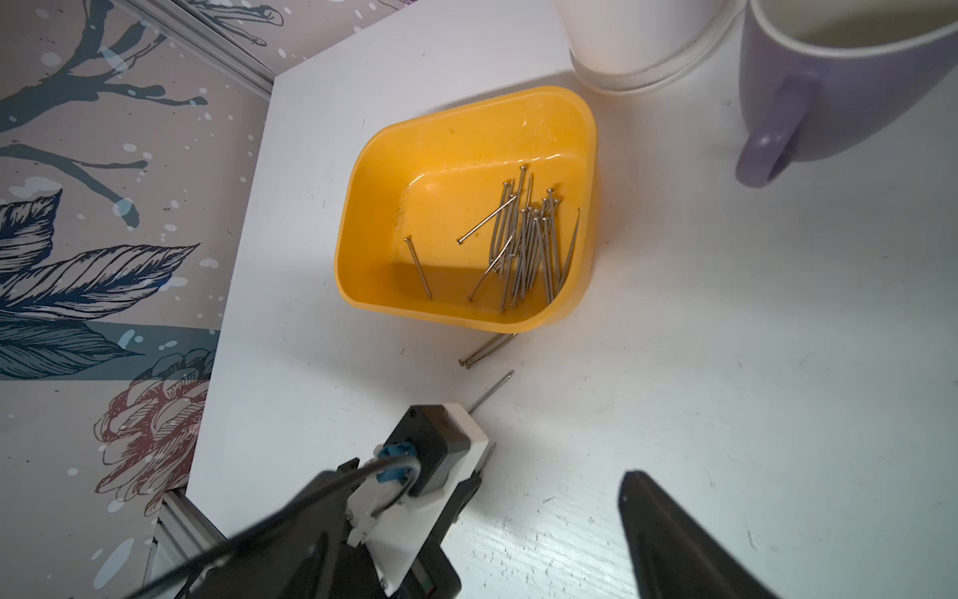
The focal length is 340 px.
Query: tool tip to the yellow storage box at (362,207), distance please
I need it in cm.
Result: 30.8 cm
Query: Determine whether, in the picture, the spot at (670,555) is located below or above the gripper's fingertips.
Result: below
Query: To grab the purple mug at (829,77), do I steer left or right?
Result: right
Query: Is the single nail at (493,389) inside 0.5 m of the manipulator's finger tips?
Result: yep
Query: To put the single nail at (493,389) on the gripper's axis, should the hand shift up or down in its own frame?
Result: down
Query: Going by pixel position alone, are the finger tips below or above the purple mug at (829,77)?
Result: below
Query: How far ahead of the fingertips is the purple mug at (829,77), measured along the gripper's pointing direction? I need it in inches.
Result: 3.7 in
